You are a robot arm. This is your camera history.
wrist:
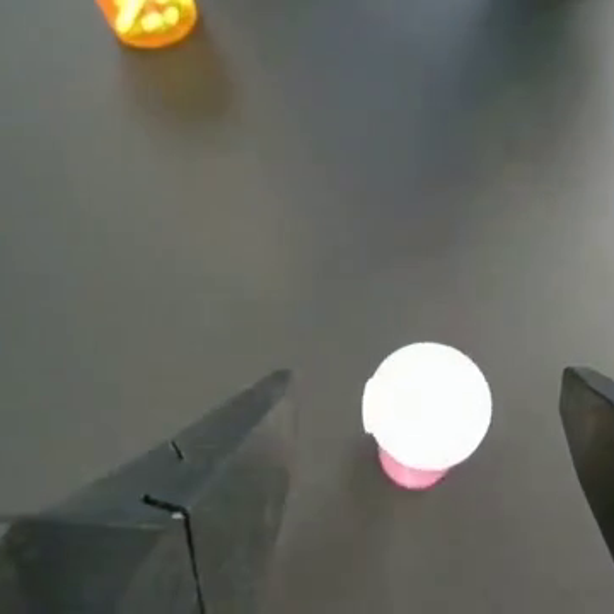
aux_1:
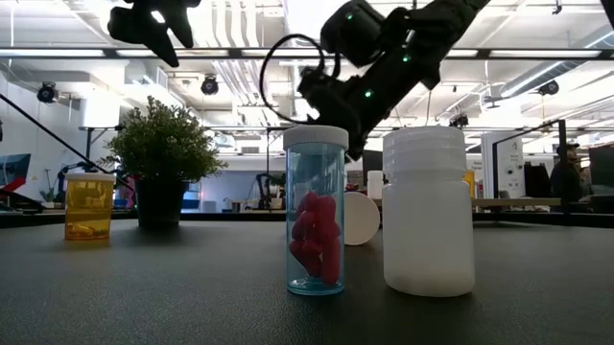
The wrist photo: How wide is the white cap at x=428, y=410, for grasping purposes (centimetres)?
2.7 centimeters
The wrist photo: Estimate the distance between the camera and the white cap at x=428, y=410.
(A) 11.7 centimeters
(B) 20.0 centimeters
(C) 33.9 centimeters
(A) 11.7 centimeters
